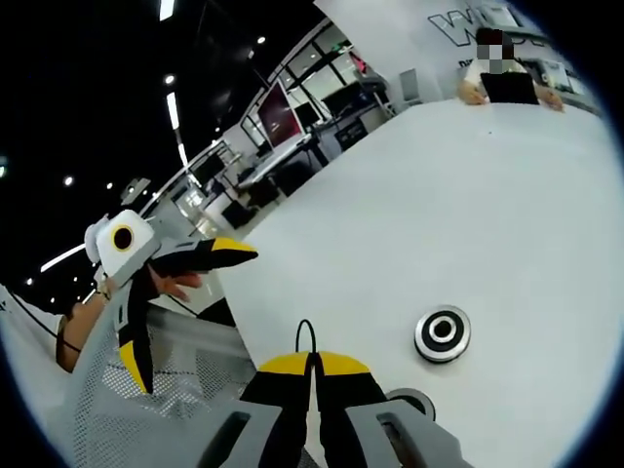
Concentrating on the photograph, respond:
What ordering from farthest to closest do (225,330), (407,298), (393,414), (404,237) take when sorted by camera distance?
1. (225,330)
2. (404,237)
3. (407,298)
4. (393,414)

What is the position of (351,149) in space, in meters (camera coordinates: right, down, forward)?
(0.132, -0.351, 0.656)

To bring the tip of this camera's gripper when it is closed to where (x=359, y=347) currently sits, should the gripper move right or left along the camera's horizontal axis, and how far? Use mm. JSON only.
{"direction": "right", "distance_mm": 35}

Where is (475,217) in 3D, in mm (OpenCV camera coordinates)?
(183, -36, 180)

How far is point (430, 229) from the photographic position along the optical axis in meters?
0.212

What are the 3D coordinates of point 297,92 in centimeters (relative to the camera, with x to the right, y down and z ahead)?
(-31.9, -315.3, 324.0)

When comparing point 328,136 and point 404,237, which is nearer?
point 404,237

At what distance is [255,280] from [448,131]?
57.4 cm

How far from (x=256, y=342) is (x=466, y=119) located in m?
0.725

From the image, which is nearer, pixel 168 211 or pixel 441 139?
pixel 441 139

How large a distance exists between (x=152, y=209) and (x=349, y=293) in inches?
214.18

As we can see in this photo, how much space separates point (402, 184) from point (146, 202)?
5.506 meters

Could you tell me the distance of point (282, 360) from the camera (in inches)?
3.40

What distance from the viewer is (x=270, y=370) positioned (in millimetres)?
77

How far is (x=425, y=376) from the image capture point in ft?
0.365

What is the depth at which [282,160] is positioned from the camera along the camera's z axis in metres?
0.624

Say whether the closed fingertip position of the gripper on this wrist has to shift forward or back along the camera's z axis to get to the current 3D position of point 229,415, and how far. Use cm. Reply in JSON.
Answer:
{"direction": "back", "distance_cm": 8.1}

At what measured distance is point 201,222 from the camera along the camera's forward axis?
4137 millimetres

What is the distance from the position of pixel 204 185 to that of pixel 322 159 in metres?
3.127

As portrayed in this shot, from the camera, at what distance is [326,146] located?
1878 millimetres

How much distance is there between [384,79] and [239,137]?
3.977 meters

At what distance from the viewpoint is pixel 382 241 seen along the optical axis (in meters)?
0.244

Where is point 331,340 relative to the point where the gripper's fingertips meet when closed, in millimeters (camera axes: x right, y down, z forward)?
(12, 24, 56)

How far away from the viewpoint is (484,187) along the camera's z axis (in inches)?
7.85

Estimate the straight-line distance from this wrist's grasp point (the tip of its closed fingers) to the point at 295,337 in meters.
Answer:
0.089

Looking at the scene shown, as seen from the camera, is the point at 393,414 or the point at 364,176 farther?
the point at 364,176

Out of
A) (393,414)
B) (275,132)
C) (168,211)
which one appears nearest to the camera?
(393,414)
